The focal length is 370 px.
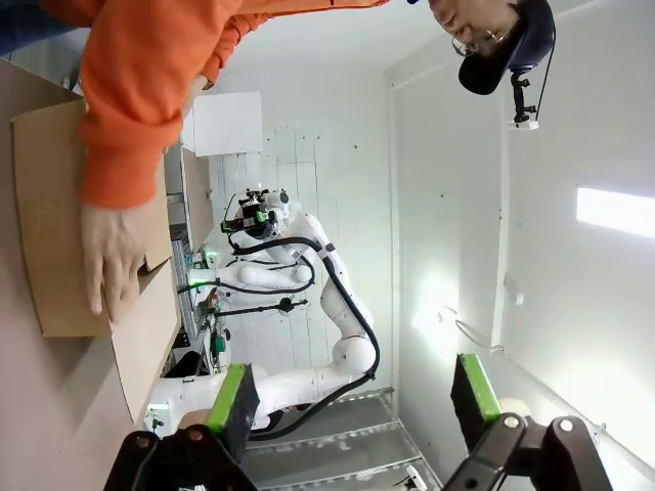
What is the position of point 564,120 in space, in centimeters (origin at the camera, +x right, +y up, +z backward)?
(111.7, 61.8, -142.6)

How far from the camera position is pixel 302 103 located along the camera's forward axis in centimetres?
308.6

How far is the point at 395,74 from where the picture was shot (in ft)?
9.548

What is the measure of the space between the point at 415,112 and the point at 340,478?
10.260 feet

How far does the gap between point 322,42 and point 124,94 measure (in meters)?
2.579

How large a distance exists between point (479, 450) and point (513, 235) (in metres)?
2.122

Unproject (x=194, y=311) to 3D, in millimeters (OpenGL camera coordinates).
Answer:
(-751, -342, -2001)

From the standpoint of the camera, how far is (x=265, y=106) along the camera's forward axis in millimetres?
3052

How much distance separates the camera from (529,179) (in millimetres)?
1740

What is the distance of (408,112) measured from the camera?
9.487 feet

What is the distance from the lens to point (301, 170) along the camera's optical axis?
3.218 metres

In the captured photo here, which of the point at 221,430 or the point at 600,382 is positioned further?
the point at 600,382

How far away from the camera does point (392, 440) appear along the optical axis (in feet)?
10.562

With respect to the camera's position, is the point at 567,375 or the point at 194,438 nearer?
the point at 194,438

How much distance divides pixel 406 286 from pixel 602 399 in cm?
217.5

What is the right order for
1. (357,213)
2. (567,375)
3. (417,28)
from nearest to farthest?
(567,375) → (417,28) → (357,213)

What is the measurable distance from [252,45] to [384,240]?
81.90 inches

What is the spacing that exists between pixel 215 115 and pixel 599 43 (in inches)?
83.39

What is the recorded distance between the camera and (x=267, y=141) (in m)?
3.125

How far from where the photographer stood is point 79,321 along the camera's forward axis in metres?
0.335

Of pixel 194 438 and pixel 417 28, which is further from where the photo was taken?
pixel 417 28

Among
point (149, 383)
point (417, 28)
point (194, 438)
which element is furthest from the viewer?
point (417, 28)

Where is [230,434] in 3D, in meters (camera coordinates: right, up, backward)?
(-0.030, -0.056, -0.102)
